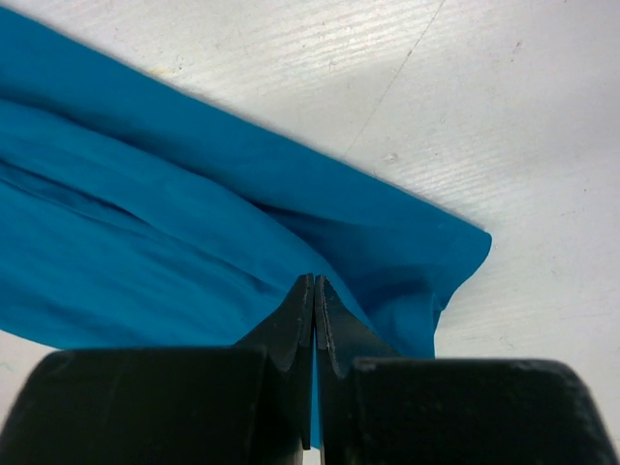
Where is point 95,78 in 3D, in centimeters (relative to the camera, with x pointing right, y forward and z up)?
(-11.5, 19.5, 8.3)

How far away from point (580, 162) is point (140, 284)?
259mm

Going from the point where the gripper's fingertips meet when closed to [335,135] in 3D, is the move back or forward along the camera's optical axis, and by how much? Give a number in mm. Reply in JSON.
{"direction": "forward", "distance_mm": 48}

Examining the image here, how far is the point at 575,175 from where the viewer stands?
0.638ft

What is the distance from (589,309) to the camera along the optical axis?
0.735 feet

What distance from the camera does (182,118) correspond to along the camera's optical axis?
199mm

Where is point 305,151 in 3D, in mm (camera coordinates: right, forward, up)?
(-6, 199, 45)

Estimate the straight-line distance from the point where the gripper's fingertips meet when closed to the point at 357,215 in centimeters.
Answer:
7.0

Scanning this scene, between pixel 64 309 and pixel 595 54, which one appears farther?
pixel 64 309

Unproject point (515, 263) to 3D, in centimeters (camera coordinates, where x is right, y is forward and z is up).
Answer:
(11.3, 21.6, -1.4)

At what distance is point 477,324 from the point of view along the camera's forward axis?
23.4cm

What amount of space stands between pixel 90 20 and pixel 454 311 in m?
0.253

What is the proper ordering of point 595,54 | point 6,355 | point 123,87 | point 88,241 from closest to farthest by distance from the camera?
point 595,54
point 123,87
point 88,241
point 6,355

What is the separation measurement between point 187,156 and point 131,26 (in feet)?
0.221

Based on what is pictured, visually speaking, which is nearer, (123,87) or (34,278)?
(123,87)

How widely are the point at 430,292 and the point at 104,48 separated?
0.217 m

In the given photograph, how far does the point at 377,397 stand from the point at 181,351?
18mm

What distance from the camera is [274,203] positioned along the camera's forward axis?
0.210 meters

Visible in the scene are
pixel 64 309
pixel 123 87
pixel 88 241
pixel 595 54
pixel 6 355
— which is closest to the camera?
pixel 595 54

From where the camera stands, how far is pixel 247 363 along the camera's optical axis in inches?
1.33

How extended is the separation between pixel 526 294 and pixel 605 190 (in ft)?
0.227

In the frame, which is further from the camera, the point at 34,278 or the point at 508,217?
the point at 34,278

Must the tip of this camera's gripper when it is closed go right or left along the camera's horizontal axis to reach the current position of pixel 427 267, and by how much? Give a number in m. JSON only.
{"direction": "right", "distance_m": 0.063}

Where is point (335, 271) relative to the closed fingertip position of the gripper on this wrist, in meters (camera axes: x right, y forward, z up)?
(0.012, 0.075, -0.002)

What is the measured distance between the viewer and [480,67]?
0.180 meters

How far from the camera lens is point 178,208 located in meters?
0.212

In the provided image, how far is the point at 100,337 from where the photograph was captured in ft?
0.856
